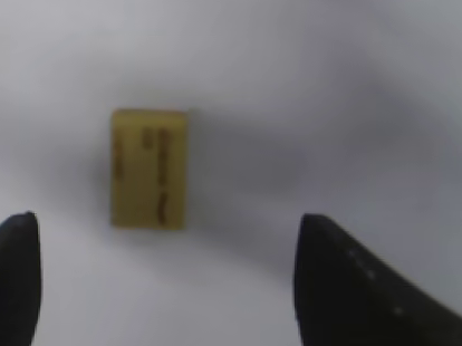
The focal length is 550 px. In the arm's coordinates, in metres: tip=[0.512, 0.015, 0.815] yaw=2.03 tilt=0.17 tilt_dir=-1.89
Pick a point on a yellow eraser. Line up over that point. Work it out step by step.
Yellow eraser: pixel (150, 166)
Going straight down, the gripper lands at: (176, 196)
Gap right in the picture ≈ -0.007 m
Gap up in the picture ≈ 0.008 m
Picture right, in the arm's axes = (cos(yaw), sin(yaw)) = (cos(2.03), sin(2.03)) = (-0.443, 0.896)
Picture up, in the arm's axes = (-sin(yaw), cos(yaw)) = (-0.896, -0.443)
Move = gap right · picture right + gap up · picture up = -0.007 · (-0.443, 0.896) + 0.008 · (-0.896, -0.443) = (-0.004, -0.010) m
Target = tip + move = (0.512, 0.015) + (-0.004, -0.010) = (0.508, 0.005) m
Length of the move = √((-0.004)² + (-0.010)²) = 0.011 m
Lined up to begin with (within 0.02 m)? 0.011 < 0.02, so yes
